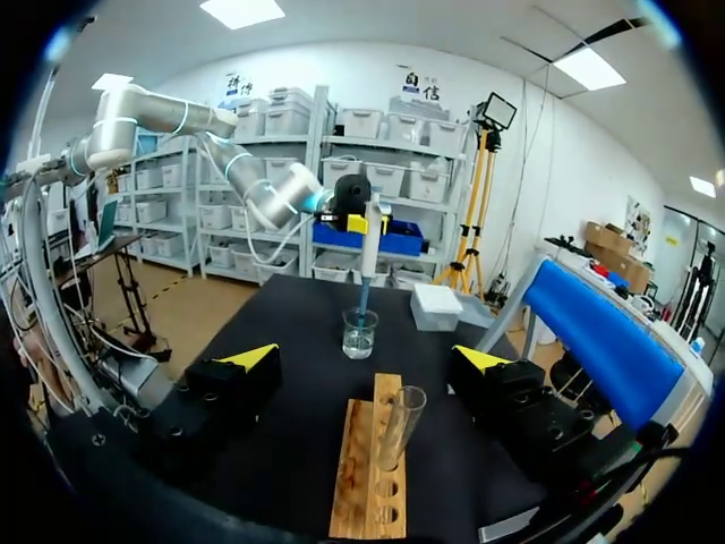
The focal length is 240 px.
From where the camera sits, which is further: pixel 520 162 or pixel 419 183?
pixel 520 162

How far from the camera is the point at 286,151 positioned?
2021 millimetres

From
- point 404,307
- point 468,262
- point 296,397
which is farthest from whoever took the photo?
point 468,262

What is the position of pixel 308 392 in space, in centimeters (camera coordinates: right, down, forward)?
(-9.7, 21.0, 34.5)

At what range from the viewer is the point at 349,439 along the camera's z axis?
0.255m

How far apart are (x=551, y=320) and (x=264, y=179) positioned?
2.126 ft

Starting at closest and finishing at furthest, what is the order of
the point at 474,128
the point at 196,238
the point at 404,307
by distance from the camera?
the point at 404,307
the point at 474,128
the point at 196,238

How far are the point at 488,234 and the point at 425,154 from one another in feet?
3.577

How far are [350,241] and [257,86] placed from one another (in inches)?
81.00

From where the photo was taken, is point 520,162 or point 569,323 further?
point 520,162

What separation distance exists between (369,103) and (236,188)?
6.435ft

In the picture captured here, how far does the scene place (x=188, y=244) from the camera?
198.3cm

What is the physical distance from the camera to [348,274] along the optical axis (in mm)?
2013

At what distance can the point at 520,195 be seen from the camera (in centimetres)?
213.1

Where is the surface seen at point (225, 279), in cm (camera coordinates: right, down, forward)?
(-144.7, 14.7, 213.9)

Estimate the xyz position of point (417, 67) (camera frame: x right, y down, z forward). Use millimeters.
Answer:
(498, -1971, 1744)

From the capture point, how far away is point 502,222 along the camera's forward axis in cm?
225.0

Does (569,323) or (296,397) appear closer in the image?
(569,323)

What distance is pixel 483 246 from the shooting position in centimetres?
235.4

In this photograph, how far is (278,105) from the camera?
1514 mm

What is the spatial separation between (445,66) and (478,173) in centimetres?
140.7

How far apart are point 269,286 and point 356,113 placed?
1451 mm

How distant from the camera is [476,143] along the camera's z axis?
1.628 meters
